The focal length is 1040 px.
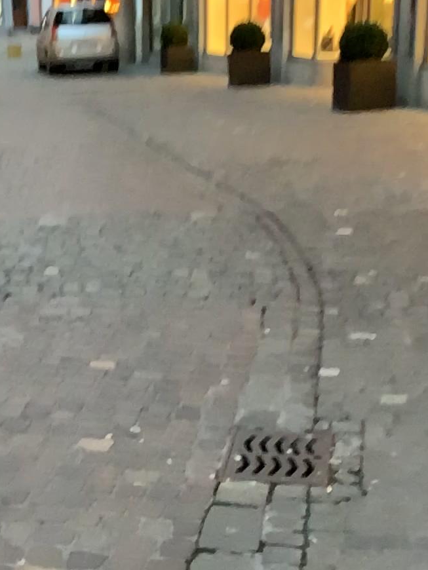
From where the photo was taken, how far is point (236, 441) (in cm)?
336

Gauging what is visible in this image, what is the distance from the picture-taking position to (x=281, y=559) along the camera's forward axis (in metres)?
2.61

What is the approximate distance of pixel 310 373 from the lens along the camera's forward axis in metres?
4.03

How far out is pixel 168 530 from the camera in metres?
2.74

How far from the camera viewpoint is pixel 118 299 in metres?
4.77

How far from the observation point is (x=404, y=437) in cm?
341

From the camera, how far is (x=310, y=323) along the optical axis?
4545 mm
